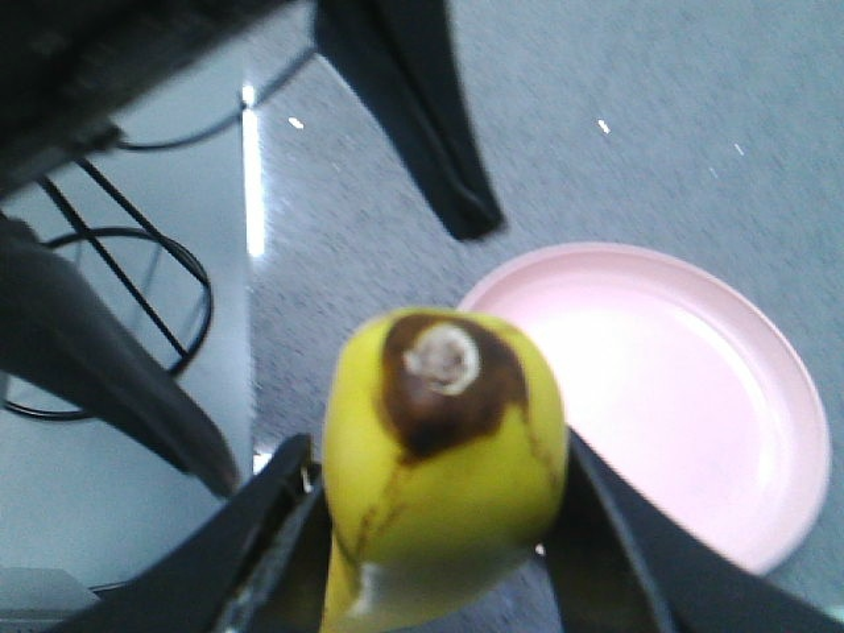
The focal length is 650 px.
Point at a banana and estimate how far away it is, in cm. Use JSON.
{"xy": [446, 438], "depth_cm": 8.4}
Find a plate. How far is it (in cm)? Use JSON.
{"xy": [683, 385], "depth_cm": 36.3}
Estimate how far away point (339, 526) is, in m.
0.091
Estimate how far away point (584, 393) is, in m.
0.357
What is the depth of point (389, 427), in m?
0.085
